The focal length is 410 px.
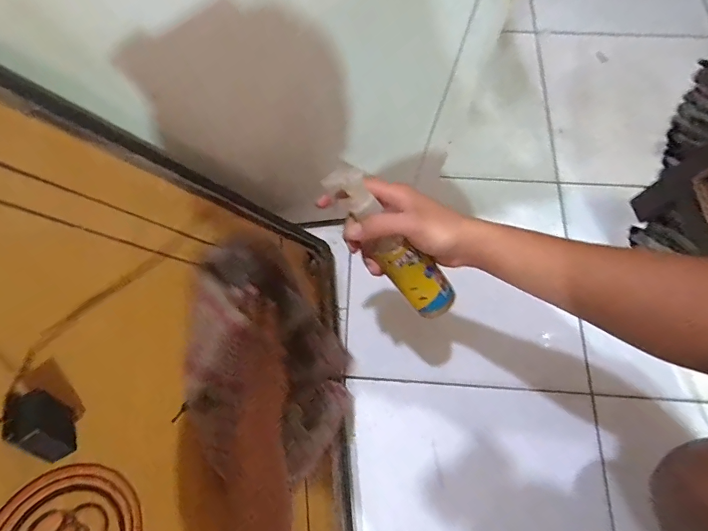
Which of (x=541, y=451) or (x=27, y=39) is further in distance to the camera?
(x=541, y=451)

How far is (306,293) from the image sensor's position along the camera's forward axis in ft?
2.060

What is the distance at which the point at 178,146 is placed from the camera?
53.8 centimetres

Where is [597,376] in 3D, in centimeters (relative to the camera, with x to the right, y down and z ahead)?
(42.0, 19.4, 76.0)

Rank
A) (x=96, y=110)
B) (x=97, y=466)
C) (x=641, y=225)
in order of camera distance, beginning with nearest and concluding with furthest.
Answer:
(x=97, y=466), (x=96, y=110), (x=641, y=225)

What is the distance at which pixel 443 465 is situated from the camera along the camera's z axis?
2.117 feet

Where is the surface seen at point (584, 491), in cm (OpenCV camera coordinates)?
(34.1, 33.7, 64.7)

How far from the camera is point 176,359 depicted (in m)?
0.420

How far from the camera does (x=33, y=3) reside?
1.119 ft

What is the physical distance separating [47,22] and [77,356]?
12.07 inches

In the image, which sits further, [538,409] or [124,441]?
[538,409]

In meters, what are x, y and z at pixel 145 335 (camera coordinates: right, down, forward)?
(-0.214, 0.072, 0.407)

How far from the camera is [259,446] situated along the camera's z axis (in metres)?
0.426

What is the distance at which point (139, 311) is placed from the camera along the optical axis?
40.9cm

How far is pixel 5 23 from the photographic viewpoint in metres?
0.338

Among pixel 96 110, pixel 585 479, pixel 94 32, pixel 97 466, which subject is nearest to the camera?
pixel 97 466

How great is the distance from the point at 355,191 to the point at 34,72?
33.2 centimetres

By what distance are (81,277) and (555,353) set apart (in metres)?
0.697

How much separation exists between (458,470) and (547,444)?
0.147 m

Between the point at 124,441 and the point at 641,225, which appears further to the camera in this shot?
the point at 641,225

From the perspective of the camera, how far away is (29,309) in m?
0.334

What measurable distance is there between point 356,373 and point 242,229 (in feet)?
1.018

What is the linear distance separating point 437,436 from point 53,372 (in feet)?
1.762
